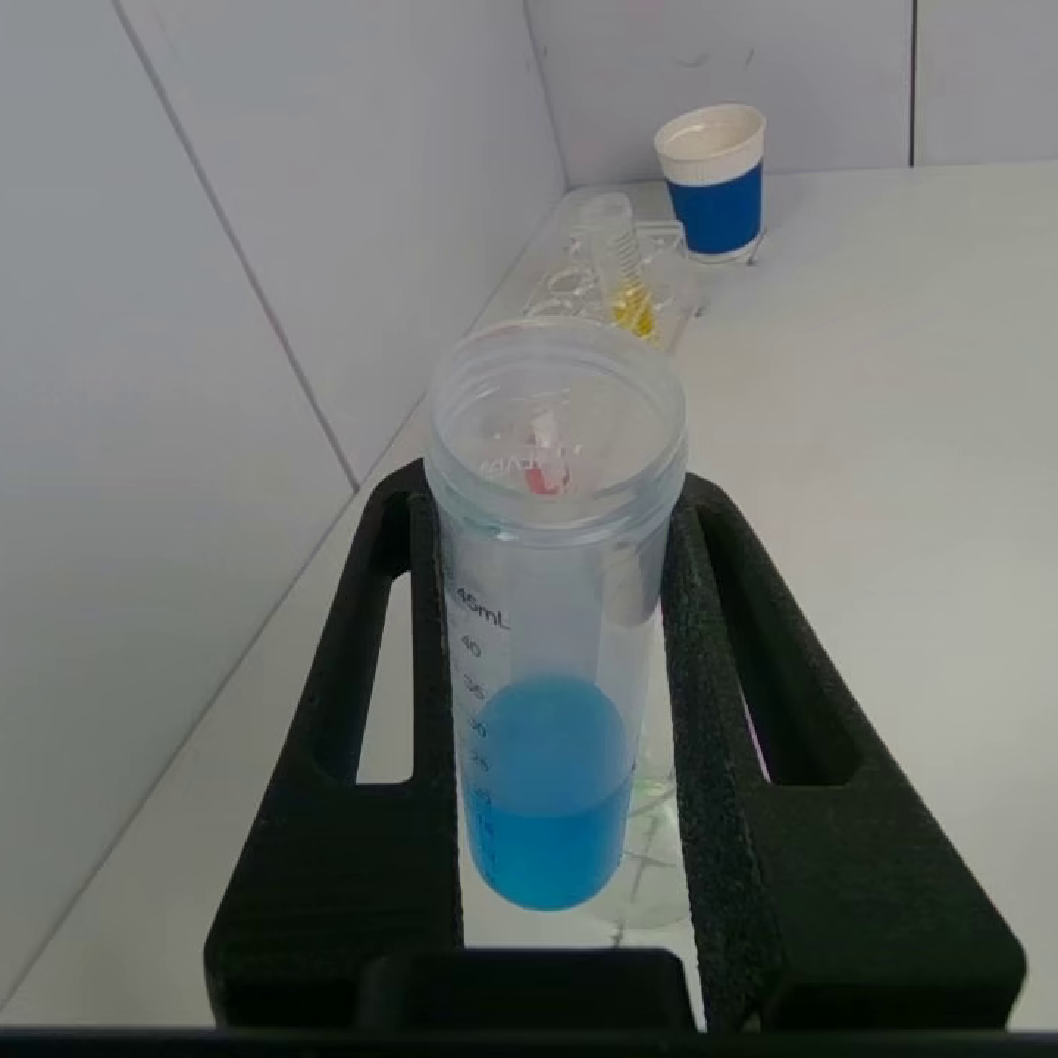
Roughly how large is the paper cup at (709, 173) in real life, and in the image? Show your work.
Actual size ≈ 10.7 cm
Edges: (709, 108), (709, 260)
Apparent size = 260 − 108 = 152 px
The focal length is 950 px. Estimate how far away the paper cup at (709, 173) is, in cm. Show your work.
Distance = focal length × actual size ÷ apparent size = 950 × 10.7 ÷ 152 = 66.9 cm
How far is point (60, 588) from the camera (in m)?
0.439
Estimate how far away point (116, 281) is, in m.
0.446
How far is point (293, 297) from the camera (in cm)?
55.3
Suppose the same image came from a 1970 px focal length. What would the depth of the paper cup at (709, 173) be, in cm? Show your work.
Distance = focal length × actual size ÷ apparent size = 1970 × 10.7 ÷ 152 = 138.7 cm
